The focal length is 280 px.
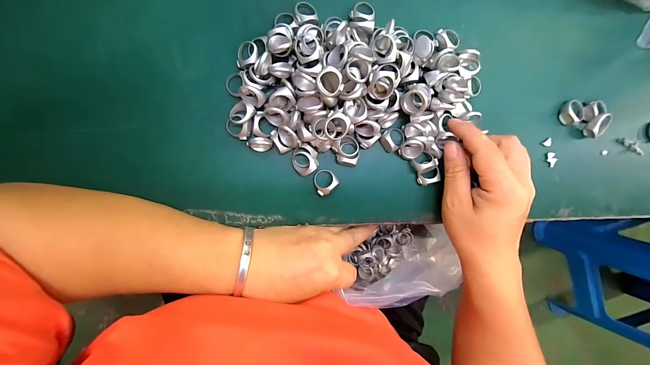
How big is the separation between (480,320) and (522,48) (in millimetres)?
265

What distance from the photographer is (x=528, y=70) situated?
10.97 inches

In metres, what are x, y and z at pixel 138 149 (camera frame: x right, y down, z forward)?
(-0.166, -0.029, 0.247)

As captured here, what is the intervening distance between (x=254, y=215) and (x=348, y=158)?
0.334 ft

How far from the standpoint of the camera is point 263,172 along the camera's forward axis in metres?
0.257

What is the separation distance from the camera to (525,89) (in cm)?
28.1

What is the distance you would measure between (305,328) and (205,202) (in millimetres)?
139

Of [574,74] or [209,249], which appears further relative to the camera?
[574,74]

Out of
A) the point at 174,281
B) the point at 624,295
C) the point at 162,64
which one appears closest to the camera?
the point at 174,281

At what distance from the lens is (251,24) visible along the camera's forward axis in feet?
0.811

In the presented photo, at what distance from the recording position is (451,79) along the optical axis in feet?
0.820

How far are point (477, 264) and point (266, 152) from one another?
209mm

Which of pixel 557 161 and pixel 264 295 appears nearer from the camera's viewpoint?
pixel 264 295

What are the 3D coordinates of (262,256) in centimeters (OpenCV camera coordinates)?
(-4.9, 5.9, 22.0)

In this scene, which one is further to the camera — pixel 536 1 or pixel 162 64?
pixel 536 1

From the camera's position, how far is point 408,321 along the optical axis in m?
0.379

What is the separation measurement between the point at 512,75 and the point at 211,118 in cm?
29.2

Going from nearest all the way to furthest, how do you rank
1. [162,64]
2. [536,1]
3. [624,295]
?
[162,64] → [536,1] → [624,295]

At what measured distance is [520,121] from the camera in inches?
11.08

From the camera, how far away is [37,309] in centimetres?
16.1

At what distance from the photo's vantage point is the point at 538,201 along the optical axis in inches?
11.31

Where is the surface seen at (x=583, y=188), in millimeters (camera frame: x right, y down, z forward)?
(270, 6, 291)

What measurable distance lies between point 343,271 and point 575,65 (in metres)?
0.312
